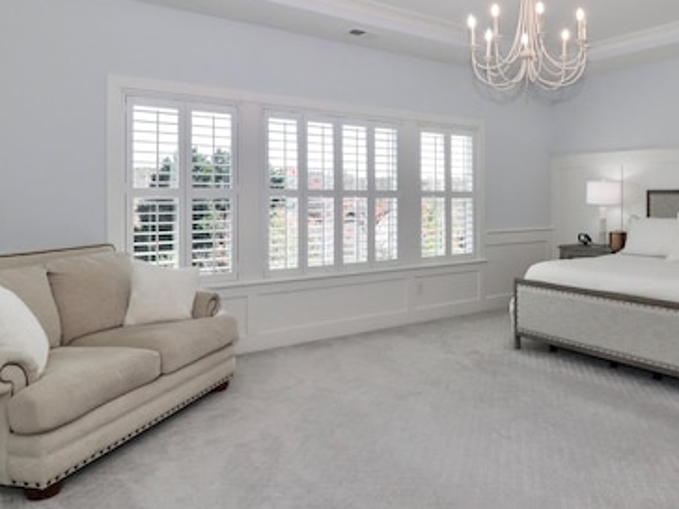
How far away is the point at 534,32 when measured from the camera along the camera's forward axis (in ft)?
10.1

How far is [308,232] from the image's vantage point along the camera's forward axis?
4985mm

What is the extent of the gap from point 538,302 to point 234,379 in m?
2.24

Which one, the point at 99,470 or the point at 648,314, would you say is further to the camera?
the point at 648,314

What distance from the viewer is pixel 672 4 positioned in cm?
402

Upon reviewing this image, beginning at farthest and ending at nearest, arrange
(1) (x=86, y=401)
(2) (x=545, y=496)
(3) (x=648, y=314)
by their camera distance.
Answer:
(3) (x=648, y=314) > (1) (x=86, y=401) > (2) (x=545, y=496)

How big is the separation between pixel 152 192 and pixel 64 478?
83.0 inches

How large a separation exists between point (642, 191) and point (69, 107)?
496 centimetres

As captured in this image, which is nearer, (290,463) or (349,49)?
(290,463)

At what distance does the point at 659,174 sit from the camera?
5255 millimetres

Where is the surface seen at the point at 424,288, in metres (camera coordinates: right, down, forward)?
(0.84, 0.32, 5.61)

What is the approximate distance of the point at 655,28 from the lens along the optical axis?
15.2 ft

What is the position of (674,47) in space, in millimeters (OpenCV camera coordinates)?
(2979, -1851, 4670)

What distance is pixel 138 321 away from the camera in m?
3.71

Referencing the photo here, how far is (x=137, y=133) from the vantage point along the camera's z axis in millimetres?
4296

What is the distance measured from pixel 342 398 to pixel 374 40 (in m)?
2.99

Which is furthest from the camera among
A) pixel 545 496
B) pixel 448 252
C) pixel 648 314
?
pixel 448 252

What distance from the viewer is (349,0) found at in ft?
14.2

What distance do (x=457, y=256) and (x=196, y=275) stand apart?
283 cm

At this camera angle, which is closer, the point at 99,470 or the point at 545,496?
the point at 545,496

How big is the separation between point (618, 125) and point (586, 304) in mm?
2753

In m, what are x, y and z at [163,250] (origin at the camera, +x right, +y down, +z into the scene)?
(-1.21, -0.04, 4.43)

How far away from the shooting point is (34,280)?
342 centimetres
